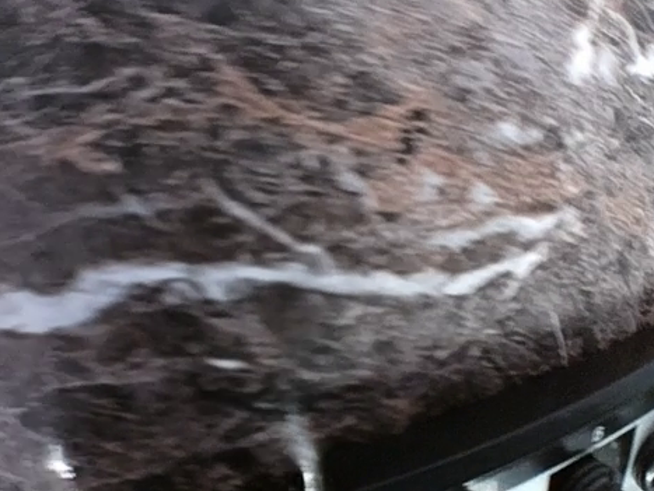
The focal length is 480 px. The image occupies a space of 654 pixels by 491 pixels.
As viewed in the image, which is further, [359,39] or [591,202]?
[591,202]

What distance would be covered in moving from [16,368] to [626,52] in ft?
0.504

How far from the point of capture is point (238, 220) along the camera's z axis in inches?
3.12

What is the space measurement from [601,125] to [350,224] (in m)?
0.069

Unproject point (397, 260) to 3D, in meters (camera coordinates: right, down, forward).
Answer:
(0.013, 0.003, 0.089)

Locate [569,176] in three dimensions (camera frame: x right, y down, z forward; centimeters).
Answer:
(5.5, -1.6, 10.0)

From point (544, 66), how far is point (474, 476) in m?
0.085

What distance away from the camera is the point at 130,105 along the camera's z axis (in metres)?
0.071

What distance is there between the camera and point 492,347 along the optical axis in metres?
0.100

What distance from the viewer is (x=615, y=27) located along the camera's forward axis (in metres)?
0.099

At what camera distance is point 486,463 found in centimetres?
8.3

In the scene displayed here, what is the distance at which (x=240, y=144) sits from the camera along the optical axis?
77 millimetres

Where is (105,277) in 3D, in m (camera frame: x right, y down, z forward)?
(-0.037, 0.005, 0.074)

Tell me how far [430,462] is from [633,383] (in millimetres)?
56

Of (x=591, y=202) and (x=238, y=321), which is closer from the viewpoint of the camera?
(x=238, y=321)

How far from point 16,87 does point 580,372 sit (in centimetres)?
13.3

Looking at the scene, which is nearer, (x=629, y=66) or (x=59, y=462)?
(x=59, y=462)

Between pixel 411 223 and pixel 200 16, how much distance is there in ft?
0.172

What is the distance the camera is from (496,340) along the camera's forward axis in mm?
100

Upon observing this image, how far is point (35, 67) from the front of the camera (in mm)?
65

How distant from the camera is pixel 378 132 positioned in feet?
0.276
